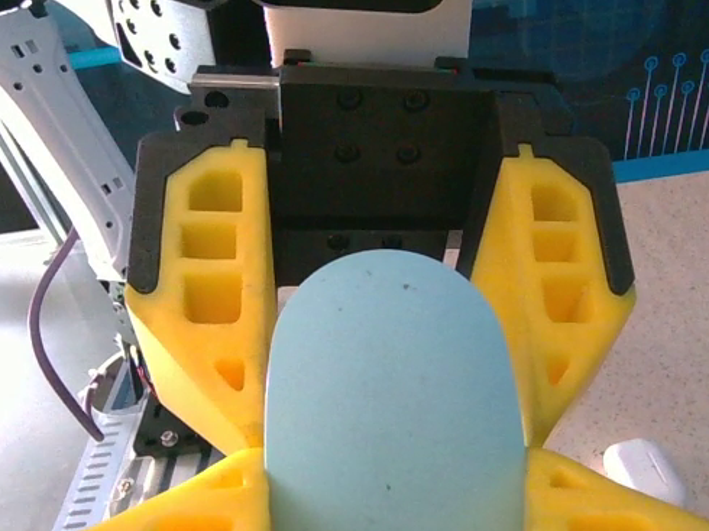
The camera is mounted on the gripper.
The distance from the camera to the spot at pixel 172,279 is 4 in.
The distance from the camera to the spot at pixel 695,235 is 25 in.
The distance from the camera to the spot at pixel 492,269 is 5 in.
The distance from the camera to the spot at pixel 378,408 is 3 in.
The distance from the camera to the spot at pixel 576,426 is 18 in.
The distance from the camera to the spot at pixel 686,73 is 29 in.
